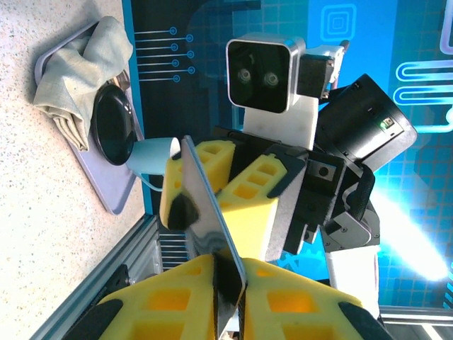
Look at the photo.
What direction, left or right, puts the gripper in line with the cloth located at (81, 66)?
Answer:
left
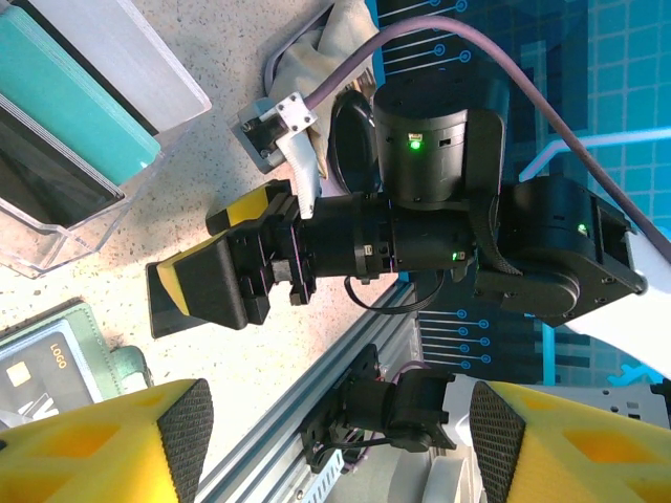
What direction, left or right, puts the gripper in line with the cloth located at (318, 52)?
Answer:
left
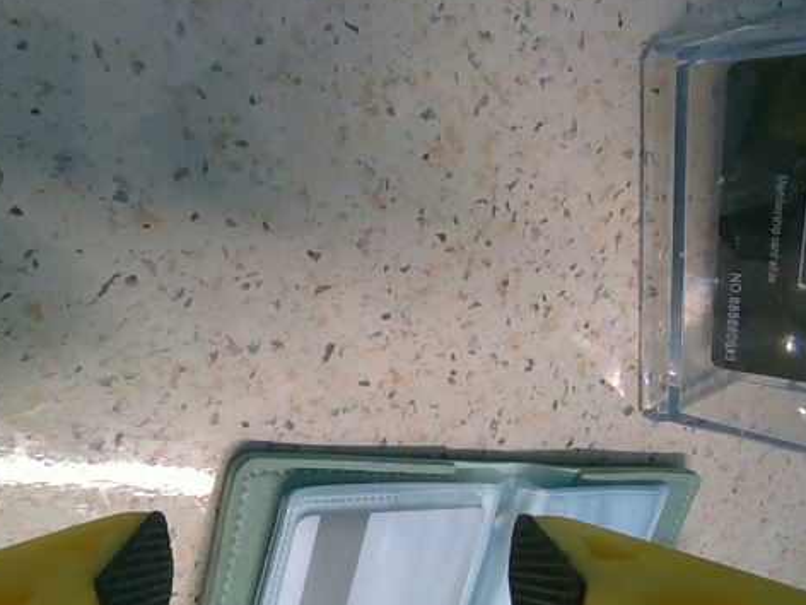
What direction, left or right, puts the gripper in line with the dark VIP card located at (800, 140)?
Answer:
right
